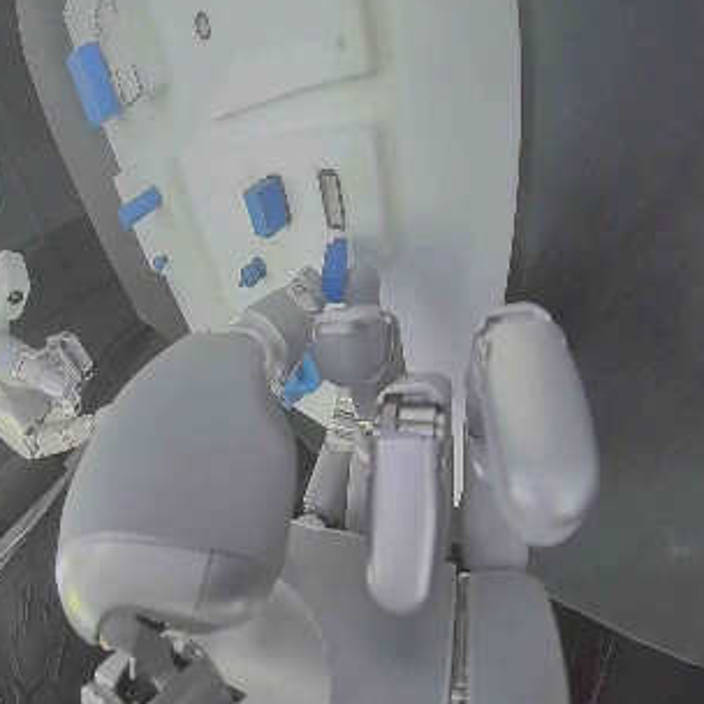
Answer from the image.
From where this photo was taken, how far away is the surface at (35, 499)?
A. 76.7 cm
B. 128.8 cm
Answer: A
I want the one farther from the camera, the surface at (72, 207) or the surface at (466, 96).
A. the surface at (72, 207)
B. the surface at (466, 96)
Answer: A
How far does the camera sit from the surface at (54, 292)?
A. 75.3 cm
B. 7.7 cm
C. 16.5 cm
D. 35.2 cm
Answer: A
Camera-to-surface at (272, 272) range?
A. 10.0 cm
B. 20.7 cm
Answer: B
